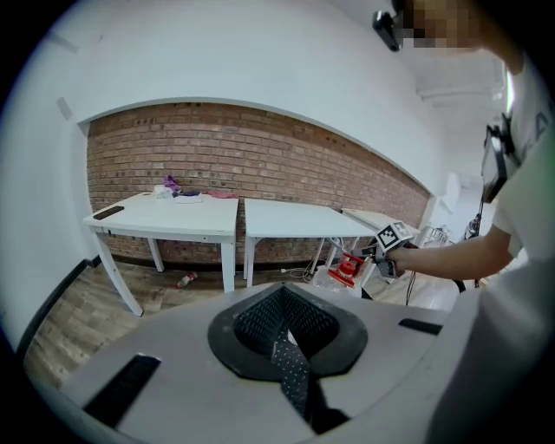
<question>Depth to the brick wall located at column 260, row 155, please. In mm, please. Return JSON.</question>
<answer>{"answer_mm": 940}</answer>
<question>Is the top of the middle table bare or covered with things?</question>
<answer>The top of the middle table looks bare.</answer>
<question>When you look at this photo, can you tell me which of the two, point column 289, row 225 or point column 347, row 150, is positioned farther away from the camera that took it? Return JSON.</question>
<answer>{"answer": "point column 347, row 150"}</answer>
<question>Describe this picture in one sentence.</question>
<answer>A fisheye view of a room with white tables along a brick and white wall, a black gripper-like part at the bottom, and a person on the right whose outstretched arm is by a device with a square black-and-white marker.</answer>
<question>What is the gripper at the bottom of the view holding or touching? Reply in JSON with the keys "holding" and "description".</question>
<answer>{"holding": null, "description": "No separate object can be clearly seen in the black gripper-like part at the bottom."}</answer>
